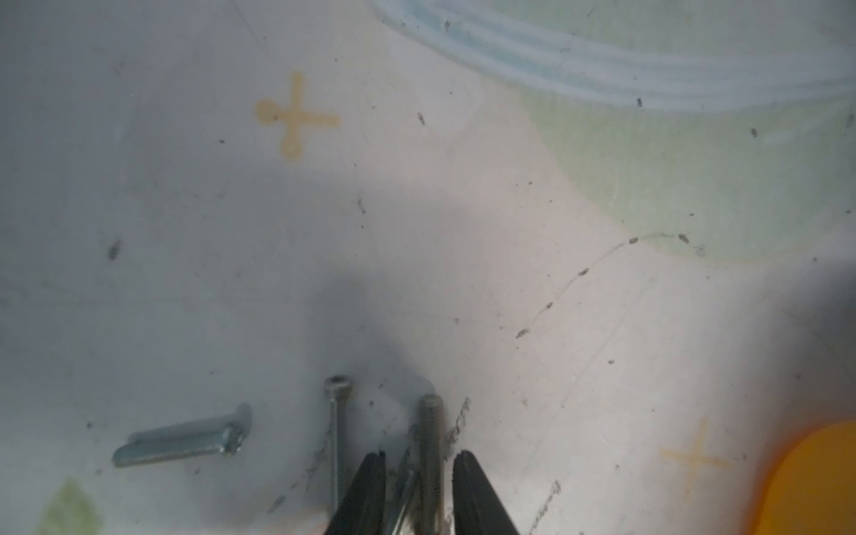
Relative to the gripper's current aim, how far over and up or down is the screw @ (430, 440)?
right 0.4 centimetres, up 0.1 centimetres
